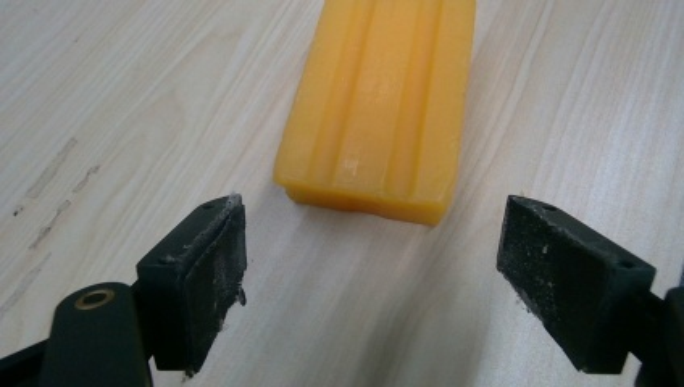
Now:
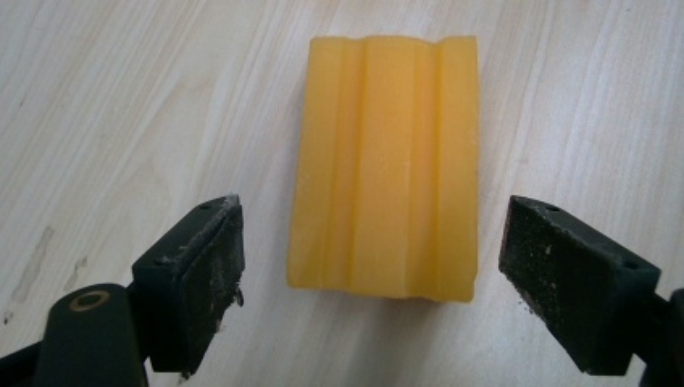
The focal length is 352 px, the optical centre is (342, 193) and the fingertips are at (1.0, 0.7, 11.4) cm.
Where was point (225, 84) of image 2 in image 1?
[251, 34]
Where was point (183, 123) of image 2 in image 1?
[208, 62]
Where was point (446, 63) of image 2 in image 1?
[446, 8]
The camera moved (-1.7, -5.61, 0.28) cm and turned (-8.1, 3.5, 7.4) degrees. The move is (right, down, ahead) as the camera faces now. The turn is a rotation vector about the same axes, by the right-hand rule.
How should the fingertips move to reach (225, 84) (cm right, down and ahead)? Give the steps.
Match in image 1: (251, 34)
Lens distortion: small
With the camera's turn undone = (251, 34) rotated by (8.1, -3.5, -7.4) degrees = (194, -18)
Disparity in y = -18 - 84 = -102 px
Pixels from centre = -18 - 193 = -211 px
Depth = (focal length * move down - pixels from centre * move ahead) / disparity = (352 * (-5.61) - (-211) * 0.28) / (-102) = (-1974.72 - (-59.08)) / (-102) = -1915.64 / (-102) = 18.8 cm
Right of the camera = (x - centre x) * depth / focal length = (225 - 342) * 18.8 / 352 = -6.2 cm
Down from the camera = (y - centre y) * depth / focal length = (84 - 193) * 18.8 / 352 = -5.8 cm
From the fingertips = (right, down, depth) - fingertips = (-6.2, -5.8, 18.8) - (1.0, 0.7, 11.4) = (-7.2, -6.5, 7.4) cm
Between the fingers? no
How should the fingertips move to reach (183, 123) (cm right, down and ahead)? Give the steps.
Match in image 1: (208, 62)
Lens distortion: small
With the camera's turn undone = (208, 62) rotated by (8.1, -3.5, -7.4) degrees = (152, 19)
Disparity in y = 19 - 123 = -104 px
Pixels from centre = 19 - 193 = -174 px
Depth = (focal length * move down - pixels from centre * move ahead) / disparity = (352 * (-5.61) - (-174) * 0.28) / (-104) = (-1974.72 - (-48.72)) / (-104) = -1926 / (-104) = 18.5 cm
Right of the camera = (x - centre x) * depth / focal length = (183 - 342) * 18.5 / 352 = -8.4 cm
Down from the camera = (y - centre y) * depth / focal length = (123 - 193) * 18.5 / 352 = -3.7 cm
From the fingertips = (right, down, depth) - fingertips = (-8.4, -3.7, 18.5) - (1.0, 0.7, 11.4) = (-9.4, -4.4, 7.1) cm
Between the fingers? no
